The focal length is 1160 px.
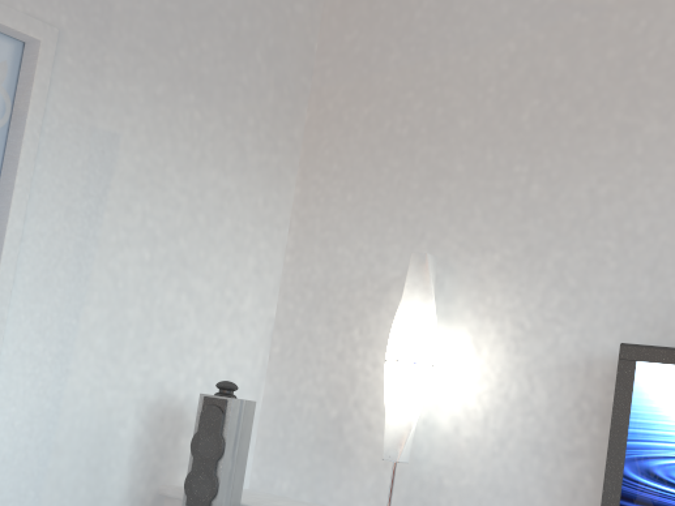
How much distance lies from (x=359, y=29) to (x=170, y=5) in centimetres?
116

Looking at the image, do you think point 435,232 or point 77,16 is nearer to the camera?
point 77,16

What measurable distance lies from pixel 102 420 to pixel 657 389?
2.44 metres

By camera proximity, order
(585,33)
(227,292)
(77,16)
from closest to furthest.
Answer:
(77,16)
(585,33)
(227,292)

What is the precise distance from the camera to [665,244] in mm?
4951

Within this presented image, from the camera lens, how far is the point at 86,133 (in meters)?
5.12

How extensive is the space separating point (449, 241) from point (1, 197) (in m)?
2.09

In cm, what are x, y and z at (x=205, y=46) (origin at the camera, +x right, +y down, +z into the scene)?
(-64, -101, 569)

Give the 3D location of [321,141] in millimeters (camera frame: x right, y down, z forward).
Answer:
(-83, -597, 6221)

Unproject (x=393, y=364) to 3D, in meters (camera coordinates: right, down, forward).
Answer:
(0.25, 0.50, 5.16)

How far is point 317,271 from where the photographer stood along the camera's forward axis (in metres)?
6.06

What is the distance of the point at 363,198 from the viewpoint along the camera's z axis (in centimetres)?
598

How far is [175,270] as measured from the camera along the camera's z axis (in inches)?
220

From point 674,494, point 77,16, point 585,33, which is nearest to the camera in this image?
point 674,494

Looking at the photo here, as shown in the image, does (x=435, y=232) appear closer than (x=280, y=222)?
Yes

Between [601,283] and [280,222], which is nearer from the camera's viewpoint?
[601,283]

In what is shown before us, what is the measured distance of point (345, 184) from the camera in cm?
606

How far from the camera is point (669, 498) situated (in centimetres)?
448

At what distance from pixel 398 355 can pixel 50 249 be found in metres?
1.59

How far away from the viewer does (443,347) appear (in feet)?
18.1

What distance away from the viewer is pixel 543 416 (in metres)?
5.13

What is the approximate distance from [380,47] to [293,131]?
644 millimetres

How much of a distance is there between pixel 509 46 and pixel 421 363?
1631 mm
